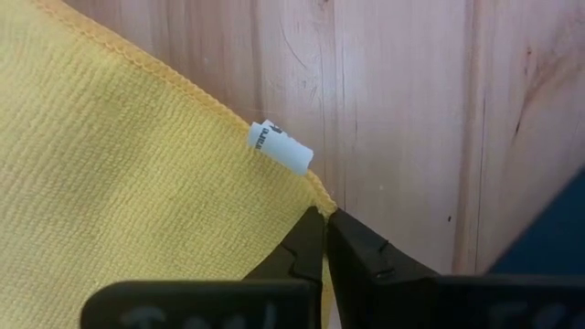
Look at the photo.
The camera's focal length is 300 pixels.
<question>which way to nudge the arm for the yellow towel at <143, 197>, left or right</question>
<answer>left</answer>
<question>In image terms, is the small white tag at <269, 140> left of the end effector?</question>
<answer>yes</answer>
